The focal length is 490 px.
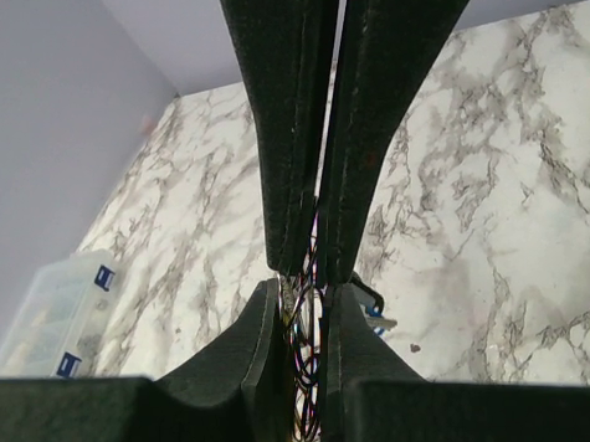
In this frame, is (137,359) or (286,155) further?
(137,359)

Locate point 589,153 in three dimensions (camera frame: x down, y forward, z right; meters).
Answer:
(-0.063, 0.429, 0.272)

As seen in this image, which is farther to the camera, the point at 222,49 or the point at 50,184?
the point at 222,49

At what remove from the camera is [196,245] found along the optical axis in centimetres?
63.0

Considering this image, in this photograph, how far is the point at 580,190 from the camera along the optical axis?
0.41 m

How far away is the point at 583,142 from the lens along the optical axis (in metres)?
0.44

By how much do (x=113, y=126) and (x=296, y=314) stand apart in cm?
81.2

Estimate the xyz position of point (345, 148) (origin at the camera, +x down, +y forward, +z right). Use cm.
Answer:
(-1.2, 7.9, 0.8)

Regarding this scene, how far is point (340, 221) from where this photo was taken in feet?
0.31

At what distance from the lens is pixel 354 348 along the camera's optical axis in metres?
0.09

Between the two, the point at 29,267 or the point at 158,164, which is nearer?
the point at 29,267

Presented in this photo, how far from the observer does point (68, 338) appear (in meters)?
0.58

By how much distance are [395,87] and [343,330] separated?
0.05 m

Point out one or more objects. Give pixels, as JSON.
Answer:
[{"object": "keyring", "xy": [304, 358]}]

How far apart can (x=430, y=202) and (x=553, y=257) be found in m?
0.13

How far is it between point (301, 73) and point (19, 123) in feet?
2.50

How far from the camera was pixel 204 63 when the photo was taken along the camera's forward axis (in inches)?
34.74

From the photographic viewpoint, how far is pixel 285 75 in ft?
0.23
